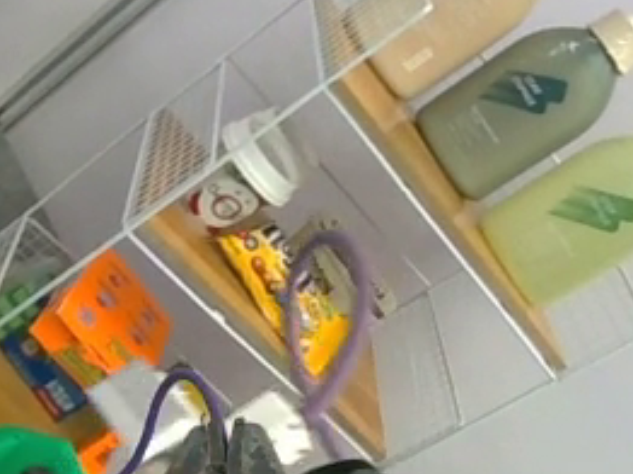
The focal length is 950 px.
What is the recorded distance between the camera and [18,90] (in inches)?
42.36

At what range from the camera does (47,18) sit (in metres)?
0.996

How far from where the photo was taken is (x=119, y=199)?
1048 mm

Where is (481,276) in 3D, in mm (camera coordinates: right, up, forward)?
(115, -29, 677)

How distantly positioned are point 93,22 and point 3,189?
0.210 meters

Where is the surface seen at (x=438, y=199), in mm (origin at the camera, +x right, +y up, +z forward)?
(81, 24, 652)

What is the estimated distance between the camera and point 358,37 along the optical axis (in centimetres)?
62.3

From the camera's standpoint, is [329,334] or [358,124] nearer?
[358,124]

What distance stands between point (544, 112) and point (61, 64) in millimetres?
578

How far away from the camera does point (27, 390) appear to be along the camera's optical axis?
0.817 m

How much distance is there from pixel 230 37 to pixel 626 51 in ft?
1.460

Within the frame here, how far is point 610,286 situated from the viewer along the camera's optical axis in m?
0.760

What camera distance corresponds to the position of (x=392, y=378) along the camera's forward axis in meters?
0.841

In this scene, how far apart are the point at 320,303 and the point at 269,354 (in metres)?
0.062

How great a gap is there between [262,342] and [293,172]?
5.06 inches

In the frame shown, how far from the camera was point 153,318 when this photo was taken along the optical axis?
0.862 metres

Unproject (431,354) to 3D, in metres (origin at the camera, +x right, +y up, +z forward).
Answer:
(0.099, -0.103, 0.834)

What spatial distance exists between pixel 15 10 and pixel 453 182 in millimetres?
492

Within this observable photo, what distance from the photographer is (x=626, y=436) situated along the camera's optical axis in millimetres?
890
